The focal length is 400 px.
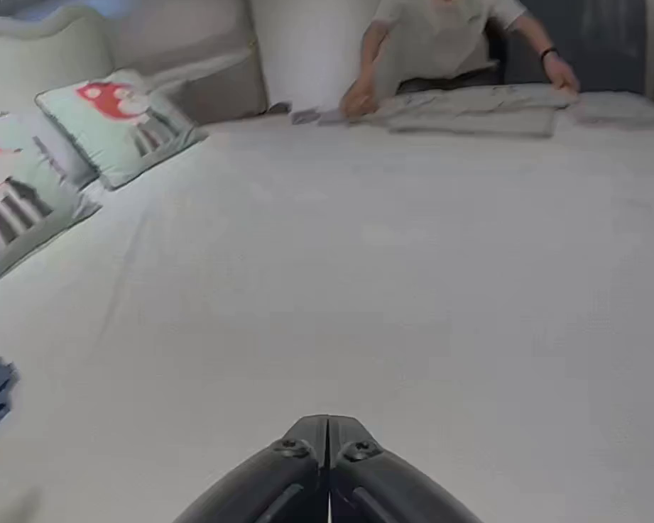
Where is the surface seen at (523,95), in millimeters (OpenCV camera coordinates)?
(558, -469, 994)

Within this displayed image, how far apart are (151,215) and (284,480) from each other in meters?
0.758

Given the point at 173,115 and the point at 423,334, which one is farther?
the point at 173,115

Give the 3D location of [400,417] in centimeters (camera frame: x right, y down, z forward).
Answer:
(5.4, 11.8, 28.8)

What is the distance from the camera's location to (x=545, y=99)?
943 mm

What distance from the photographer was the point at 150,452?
0.947ft

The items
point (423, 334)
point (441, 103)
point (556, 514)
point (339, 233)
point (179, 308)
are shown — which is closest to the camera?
point (556, 514)

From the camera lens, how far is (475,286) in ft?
1.319

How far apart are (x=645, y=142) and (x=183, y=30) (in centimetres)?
222.0

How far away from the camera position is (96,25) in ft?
4.339

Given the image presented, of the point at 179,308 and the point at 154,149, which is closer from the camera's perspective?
the point at 179,308

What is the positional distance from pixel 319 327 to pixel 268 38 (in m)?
2.879

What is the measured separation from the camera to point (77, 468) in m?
0.277

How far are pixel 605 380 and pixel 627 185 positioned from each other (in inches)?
16.75

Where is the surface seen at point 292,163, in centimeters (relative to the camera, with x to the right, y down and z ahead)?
(-7.6, -21.1, 85.1)

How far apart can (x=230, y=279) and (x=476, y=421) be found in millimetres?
335

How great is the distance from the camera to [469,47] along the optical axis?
137.2 centimetres

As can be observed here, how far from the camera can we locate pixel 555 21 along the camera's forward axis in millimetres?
2086

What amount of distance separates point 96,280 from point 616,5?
314.9 cm

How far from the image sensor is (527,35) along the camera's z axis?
1148 millimetres

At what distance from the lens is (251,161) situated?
0.926 meters

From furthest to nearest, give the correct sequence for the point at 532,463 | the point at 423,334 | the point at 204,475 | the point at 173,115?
the point at 173,115, the point at 423,334, the point at 204,475, the point at 532,463

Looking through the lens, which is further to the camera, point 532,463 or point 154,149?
point 154,149
